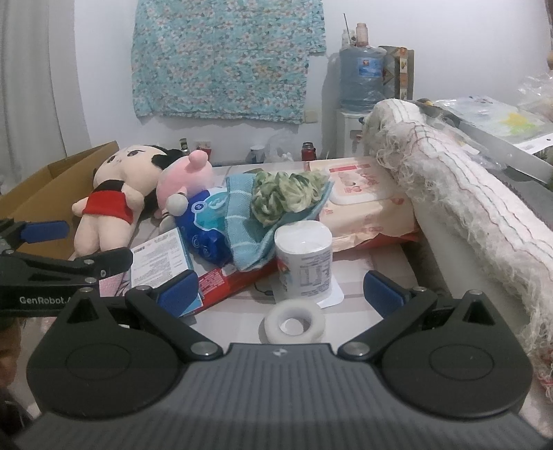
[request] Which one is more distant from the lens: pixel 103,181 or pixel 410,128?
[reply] Pixel 103,181.
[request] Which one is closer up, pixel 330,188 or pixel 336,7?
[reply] Pixel 330,188.
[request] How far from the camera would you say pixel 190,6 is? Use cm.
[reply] 118.0 cm.
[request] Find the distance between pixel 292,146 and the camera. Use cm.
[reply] 163.2 cm.
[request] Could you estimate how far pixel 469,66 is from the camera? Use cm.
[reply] 109.4 cm.
